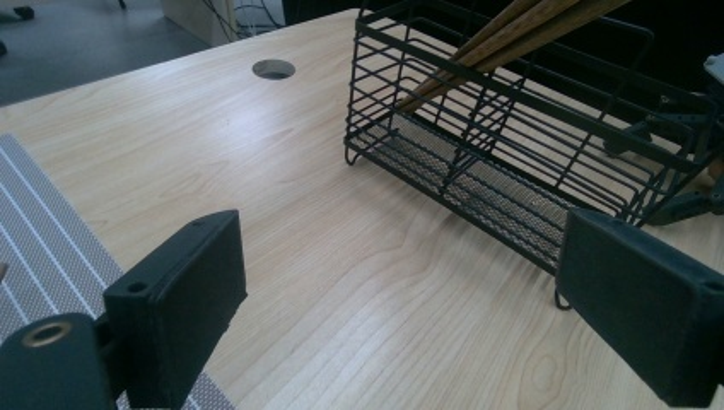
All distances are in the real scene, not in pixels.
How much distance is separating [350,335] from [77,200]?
22.1 cm

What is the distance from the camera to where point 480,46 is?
7.16 inches

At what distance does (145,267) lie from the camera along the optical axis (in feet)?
0.218

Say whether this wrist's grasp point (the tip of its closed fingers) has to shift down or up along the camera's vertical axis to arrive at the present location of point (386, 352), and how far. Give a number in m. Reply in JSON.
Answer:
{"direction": "down", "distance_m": 0.080}

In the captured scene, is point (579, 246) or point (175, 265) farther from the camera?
point (579, 246)

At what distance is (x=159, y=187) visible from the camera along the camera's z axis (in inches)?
11.29

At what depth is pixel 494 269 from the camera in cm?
27.0

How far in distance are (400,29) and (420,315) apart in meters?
0.475

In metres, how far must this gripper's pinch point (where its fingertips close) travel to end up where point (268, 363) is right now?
0.138

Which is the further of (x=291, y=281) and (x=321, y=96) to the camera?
(x=321, y=96)

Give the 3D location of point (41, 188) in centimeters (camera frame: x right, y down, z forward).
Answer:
(-23.6, -1.2, 27.0)

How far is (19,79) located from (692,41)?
6.795 ft

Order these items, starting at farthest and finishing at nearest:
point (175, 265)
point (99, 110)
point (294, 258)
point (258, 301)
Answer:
point (99, 110) → point (294, 258) → point (258, 301) → point (175, 265)

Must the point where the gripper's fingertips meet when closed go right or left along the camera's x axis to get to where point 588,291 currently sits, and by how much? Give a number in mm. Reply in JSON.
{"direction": "right", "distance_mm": 42}

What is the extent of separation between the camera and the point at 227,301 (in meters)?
0.085

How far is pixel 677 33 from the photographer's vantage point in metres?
0.841

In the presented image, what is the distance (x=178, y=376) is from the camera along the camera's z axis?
65 mm

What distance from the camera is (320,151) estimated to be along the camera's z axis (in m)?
0.339

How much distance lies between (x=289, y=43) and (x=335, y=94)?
0.432ft

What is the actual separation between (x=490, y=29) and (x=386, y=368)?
0.608ft

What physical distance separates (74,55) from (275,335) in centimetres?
185.6

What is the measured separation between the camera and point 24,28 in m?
1.597

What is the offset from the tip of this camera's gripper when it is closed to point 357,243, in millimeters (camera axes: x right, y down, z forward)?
(-13, 20, 158)

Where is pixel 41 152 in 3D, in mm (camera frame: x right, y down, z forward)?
(-258, -42, 296)

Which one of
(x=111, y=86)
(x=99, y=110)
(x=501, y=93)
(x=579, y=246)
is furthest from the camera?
(x=111, y=86)

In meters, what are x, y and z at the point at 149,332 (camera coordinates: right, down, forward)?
(-0.034, 0.020, 0.059)
